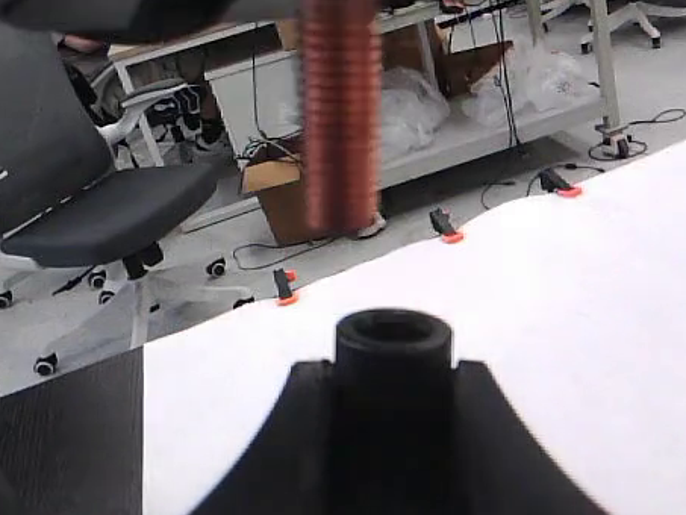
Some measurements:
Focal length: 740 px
Depth-wise, of the black sleeve at (391, 388) and the surface at (553, 117), the nearer is the black sleeve at (391, 388).
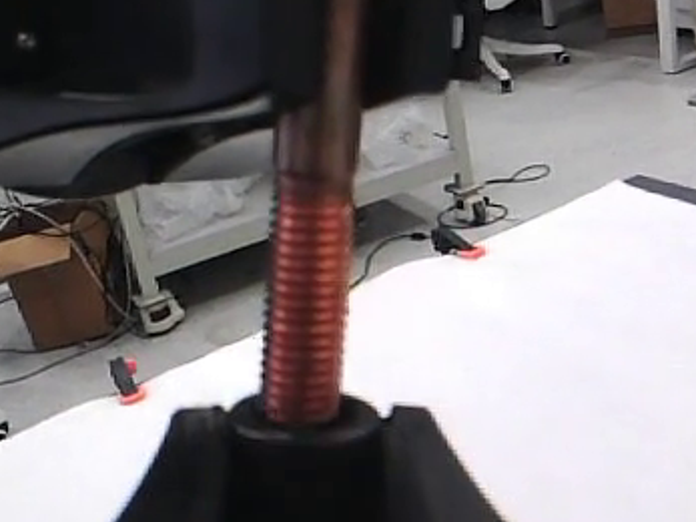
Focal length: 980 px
Depth-wise, of the surface at (169, 268) and the surface at (27, 115), the nearer is the surface at (27, 115).
